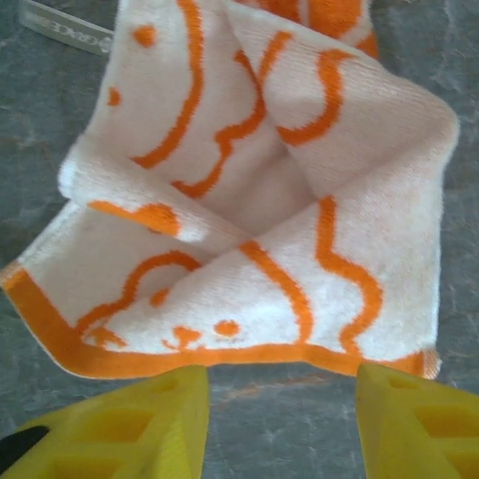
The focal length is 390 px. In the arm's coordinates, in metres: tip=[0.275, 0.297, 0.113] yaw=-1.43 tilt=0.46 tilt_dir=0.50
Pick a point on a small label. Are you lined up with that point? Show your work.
Small label: pixel (75, 32)
Going straight down, the gripper lands at: (309, 319)
Gap right in the picture ≈ -0.123 m
Gap up in the picture ≈ 0.138 m
Picture right, in the arm's axes = (cos(yaw), sin(yaw)) = (cos(-1.43), sin(-1.43)) = (0.140, -0.990)
Picture up, in the arm's axes = (-sin(yaw), cos(yaw)) = (0.990, 0.140)
Move = gap right × picture right + gap up × picture up = -0.123 × (0.140, -0.990) + 0.138 × (0.990, 0.140) = (0.119, 0.141) m
Target = tip + move = (0.275, 0.297) + (0.119, 0.141) = (0.394, 0.438) m
Length of the move = √(0.119² + 0.141²) = 0.185 m
Lined up (within 0.02 m)? 0.185 ≥ 0.02, so no
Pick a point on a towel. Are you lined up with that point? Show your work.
Towel: pixel (250, 179)
Going straight down, the gripper lands at: (309, 319)
Gap right in the picture ≈ -0.031 m
Gap up in the picture ≈ 0.061 m
Picture right, in the arm's axes = (cos(yaw), sin(yaw)) = (cos(-1.43), sin(-1.43)) = (0.140, -0.990)
Picture up, in the arm's axes = (-sin(yaw), cos(yaw)) = (0.990, 0.140)
Move = gap right × picture right + gap up × picture up = -0.031 × (0.140, -0.990) + 0.061 × (0.990, 0.140) = (0.056, 0.039) m
Target = tip + move = (0.275, 0.297) + (0.056, 0.039) = (0.331, 0.336) m
Length of the move = √(0.056² + 0.039²) = 0.068 m
Lined up (within 0.02 m)? 0.068 ≥ 0.02, so no
